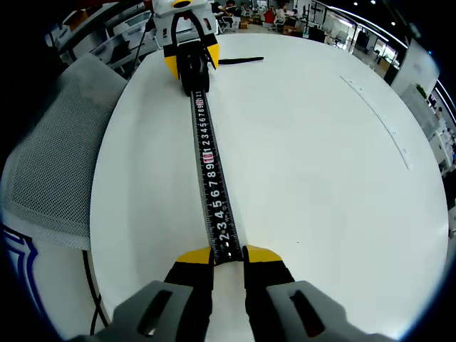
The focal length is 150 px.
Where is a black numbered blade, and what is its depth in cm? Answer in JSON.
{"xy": [221, 226], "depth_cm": 12.2}
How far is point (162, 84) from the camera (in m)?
0.249
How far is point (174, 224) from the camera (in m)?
0.135
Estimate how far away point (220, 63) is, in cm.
26.4
